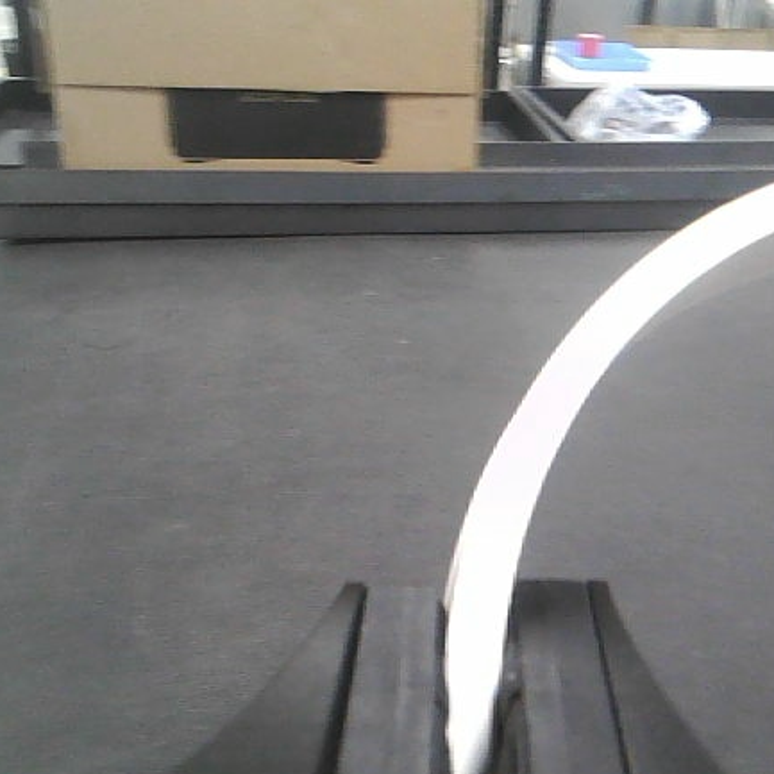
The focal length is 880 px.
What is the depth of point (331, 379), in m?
0.758
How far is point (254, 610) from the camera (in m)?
0.515
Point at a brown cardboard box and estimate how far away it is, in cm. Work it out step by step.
Pixel: (159, 81)
Edges: (54, 84), (479, 84)
Apparent size = 479 - 54 = 425 px
Real size: about 46.0 cm
Distance from the camera = focal length * real size / apparent size = 880 * 46.0 / 425 = 95.2 cm
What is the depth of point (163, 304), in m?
0.876
